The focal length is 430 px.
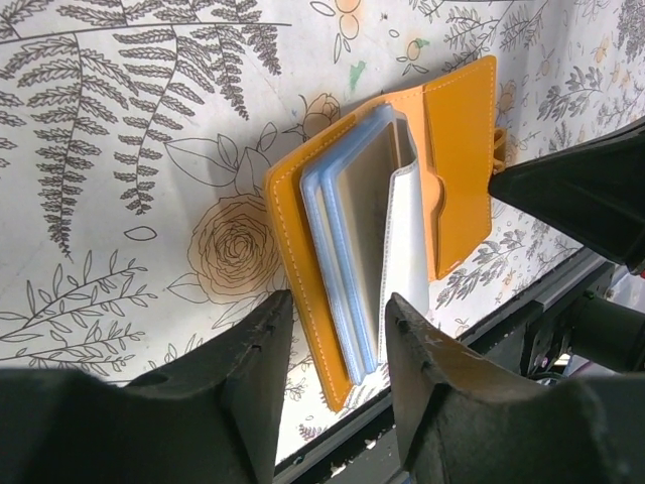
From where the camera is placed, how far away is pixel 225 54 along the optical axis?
0.439ft

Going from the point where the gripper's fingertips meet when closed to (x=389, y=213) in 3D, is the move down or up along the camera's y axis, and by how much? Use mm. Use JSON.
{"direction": "up", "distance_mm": 31}

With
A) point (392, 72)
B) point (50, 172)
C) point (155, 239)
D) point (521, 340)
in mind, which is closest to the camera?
point (50, 172)

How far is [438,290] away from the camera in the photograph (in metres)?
0.255

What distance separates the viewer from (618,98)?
1.195 ft

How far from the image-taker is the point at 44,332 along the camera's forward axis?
0.402ft

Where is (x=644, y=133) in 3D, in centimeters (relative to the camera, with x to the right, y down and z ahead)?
(15.2, -5.1, 19.6)

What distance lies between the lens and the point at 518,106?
0.257 m

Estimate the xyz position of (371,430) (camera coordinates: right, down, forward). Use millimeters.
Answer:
(29, 111, 253)

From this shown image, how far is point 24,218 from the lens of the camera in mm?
112

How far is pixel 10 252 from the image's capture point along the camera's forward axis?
11.3 cm

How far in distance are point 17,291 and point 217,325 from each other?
6.2 centimetres

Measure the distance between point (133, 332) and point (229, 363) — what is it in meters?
0.069

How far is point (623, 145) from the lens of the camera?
20.2 cm

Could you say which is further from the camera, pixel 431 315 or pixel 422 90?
pixel 431 315

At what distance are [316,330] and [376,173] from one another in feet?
0.194

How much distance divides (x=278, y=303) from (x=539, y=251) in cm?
28.6

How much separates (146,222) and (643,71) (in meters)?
0.463

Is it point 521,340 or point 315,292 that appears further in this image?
point 521,340

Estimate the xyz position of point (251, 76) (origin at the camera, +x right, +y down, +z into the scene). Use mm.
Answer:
(-23, -53, 141)

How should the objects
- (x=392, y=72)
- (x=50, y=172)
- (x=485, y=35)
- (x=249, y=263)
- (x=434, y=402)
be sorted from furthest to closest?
1. (x=485, y=35)
2. (x=392, y=72)
3. (x=249, y=263)
4. (x=50, y=172)
5. (x=434, y=402)

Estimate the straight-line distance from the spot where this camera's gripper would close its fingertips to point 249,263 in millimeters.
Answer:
36

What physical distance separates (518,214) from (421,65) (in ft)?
0.502

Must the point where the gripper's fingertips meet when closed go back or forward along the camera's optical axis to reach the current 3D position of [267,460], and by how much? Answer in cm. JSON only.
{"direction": "back", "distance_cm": 4.6}

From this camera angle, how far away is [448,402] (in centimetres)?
6.0

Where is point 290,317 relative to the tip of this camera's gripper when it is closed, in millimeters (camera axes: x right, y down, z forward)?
(-15, 4, -11)

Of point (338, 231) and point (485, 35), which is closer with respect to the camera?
point (338, 231)
